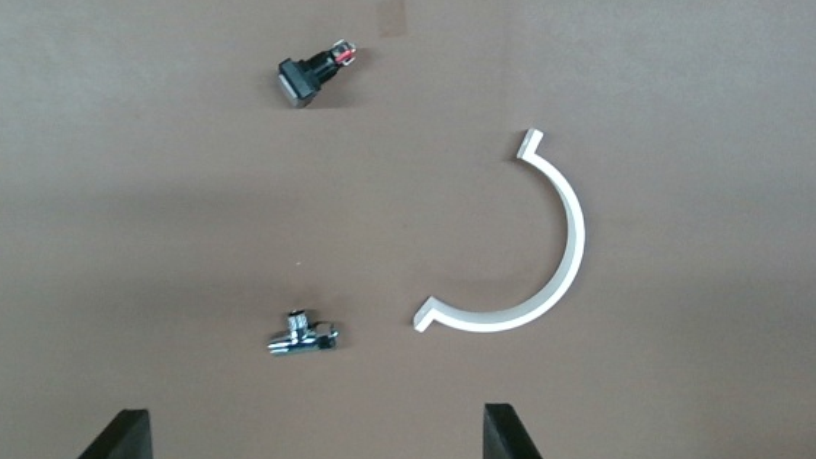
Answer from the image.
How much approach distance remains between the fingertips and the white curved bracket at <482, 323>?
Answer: Approximately 315 millimetres.
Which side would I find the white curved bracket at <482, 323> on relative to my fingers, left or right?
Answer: Right, no doubt.
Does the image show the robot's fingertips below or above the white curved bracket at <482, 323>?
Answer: The robot's fingertips appear below the white curved bracket at <482, 323> in the image.
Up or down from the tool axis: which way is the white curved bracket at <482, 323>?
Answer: It's down.
